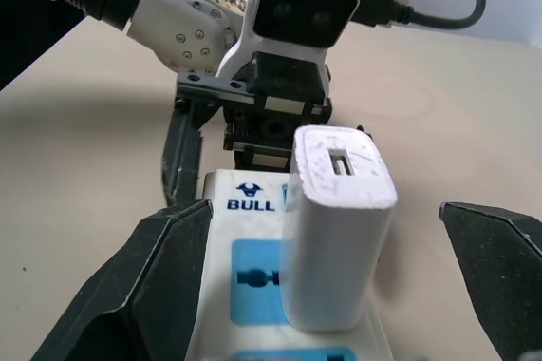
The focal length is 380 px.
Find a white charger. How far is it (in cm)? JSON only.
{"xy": [343, 194], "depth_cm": 9.8}
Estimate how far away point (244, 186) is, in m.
0.168
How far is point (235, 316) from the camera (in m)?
0.115
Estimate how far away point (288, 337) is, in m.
0.112
